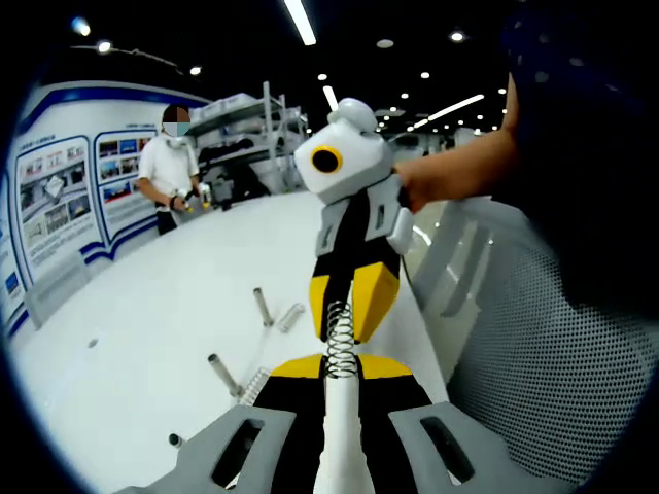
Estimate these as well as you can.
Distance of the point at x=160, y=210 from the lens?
Depth: 1.09m.
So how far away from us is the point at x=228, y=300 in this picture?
Close to 0.35m.
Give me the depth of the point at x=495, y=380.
Roughly 0.13m from the viewpoint.
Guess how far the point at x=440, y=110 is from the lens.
Approximately 4.28m.
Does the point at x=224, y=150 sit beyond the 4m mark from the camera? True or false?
false
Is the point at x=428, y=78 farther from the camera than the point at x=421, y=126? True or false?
false
